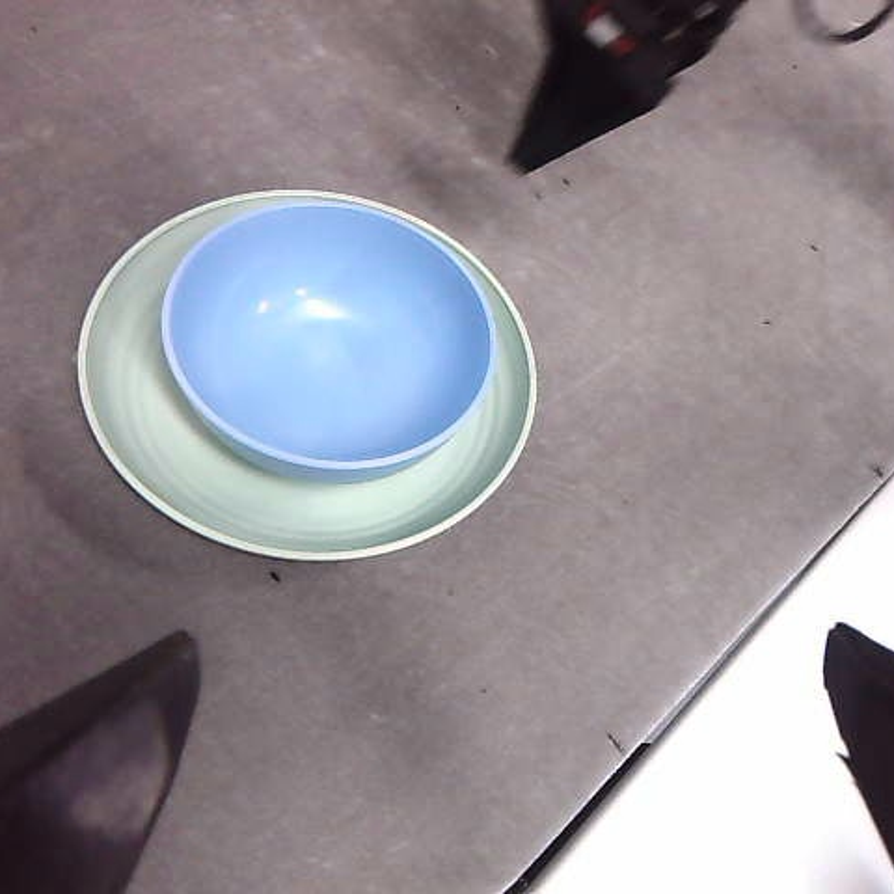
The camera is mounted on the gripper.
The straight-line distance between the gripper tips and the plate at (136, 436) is 28.6 centimetres.
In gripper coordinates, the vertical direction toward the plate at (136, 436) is down.
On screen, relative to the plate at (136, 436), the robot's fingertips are lower.
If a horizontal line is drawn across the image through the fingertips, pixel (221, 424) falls above it.
